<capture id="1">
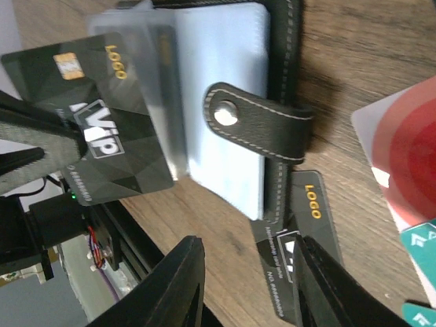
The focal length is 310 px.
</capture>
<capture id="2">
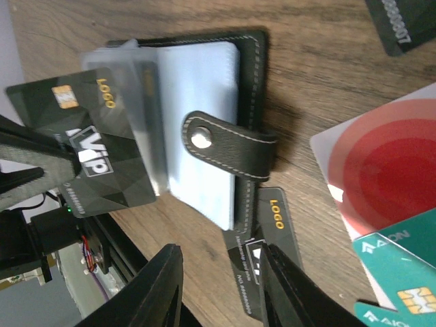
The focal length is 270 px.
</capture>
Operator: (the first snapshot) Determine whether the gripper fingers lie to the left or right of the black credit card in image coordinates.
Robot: Right.
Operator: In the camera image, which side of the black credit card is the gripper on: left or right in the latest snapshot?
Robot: Right.
